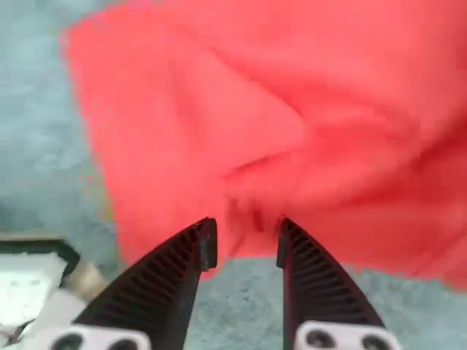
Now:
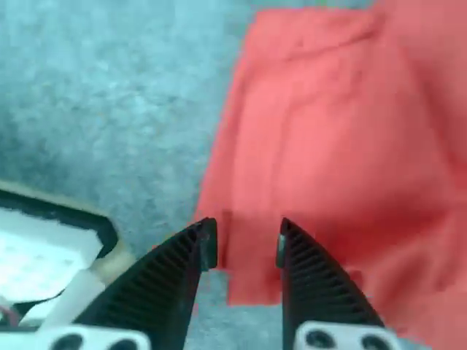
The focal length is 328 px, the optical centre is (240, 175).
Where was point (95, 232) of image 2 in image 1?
[54, 252]
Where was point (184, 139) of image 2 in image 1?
[80, 154]
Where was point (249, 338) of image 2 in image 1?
[226, 310]
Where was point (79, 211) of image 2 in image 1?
[36, 241]
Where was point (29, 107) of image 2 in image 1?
out of view
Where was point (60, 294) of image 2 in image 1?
[40, 311]
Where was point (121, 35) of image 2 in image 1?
out of view
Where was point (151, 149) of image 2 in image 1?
[60, 171]
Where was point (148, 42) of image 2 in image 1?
[16, 88]
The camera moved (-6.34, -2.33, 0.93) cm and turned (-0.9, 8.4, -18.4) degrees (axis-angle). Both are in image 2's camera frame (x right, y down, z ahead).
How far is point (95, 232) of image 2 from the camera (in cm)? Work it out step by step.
Same point in image 1: (54, 252)
Lens distortion: small
Without the rotation = (54, 252) rotated by (0.9, -8.4, 18.4) degrees = (-31, 177)
Disparity in x = -31 - 95 = -126 px
Pixels from centre = -31 - 240 = -271 px
Depth = (focal length * move right - pixels from centre * move ahead) / disparity = (328 * (-6.34) - (-271) * 0.93) / (-126) = (-2079.52 - (-252.03)) / (-126) = -1827.49 / (-126) = 14.5 cm
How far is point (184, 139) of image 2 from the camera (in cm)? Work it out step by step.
Same point in image 1: (80, 154)
Lens distortion: small
Without the rotation = (80, 154) rotated by (0.9, -8.4, 18.4) degrees = (33, 85)
Disparity in x = 33 - 184 = -151 px
Pixels from centre = 33 - 240 = -207 px
Depth = (focal length * move right - pixels from centre * move ahead) / disparity = (328 * (-6.34) - (-207) * 0.93) / (-151) = (-2079.52 - (-192.51)) / (-151) = -1887.01 / (-151) = 12.5 cm
